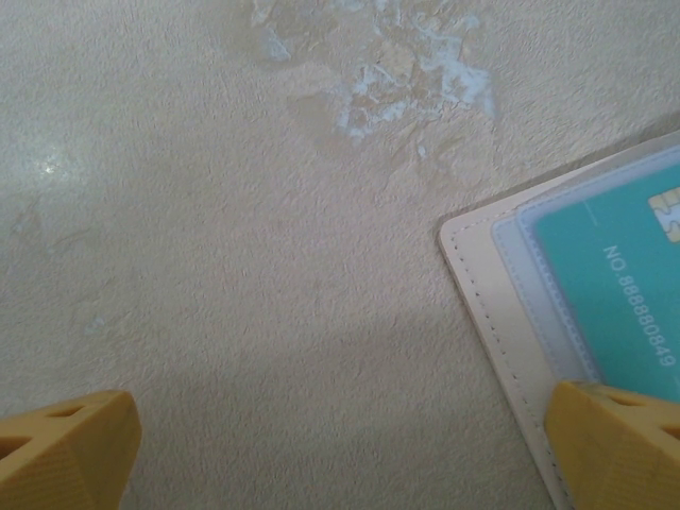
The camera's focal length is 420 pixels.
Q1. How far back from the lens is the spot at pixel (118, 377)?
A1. 4.1 inches, roughly.

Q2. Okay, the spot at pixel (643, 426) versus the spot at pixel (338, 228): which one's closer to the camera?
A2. That would be the spot at pixel (643, 426).

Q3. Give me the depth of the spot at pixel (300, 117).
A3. Somewhere near 4.4 inches.

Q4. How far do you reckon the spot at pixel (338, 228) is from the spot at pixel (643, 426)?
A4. I'd say 2.8 inches.

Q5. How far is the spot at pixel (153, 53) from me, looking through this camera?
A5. It's roughly 4.7 inches from the lens.

